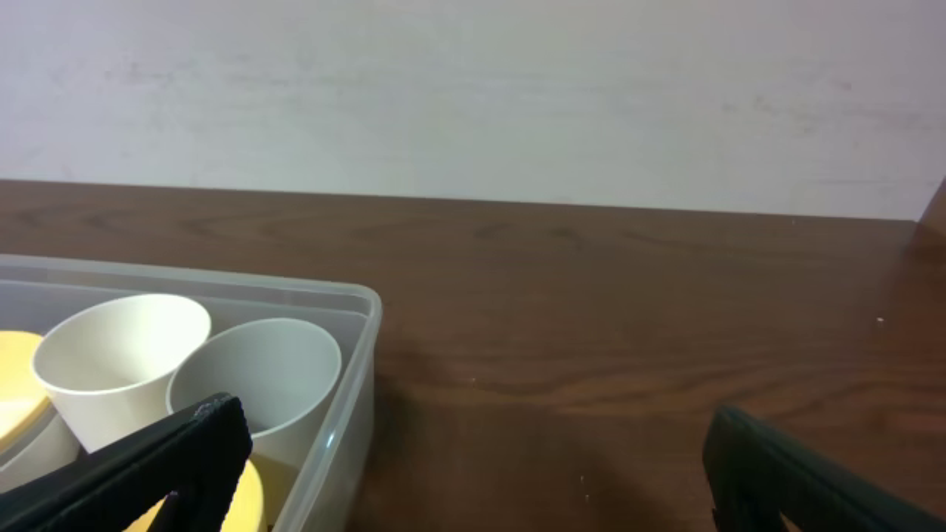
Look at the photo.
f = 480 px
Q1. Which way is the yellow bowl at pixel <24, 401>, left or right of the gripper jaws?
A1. Left, judging by the image.

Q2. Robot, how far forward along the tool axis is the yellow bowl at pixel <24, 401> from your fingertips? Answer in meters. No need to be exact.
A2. The yellow bowl at pixel <24, 401> is 0.11 m ahead.

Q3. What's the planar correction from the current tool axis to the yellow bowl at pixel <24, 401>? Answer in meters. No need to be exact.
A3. To line the gripper up with the yellow bowl at pixel <24, 401> in its own frame, it should move 0.21 m to the left and 0.08 m down.

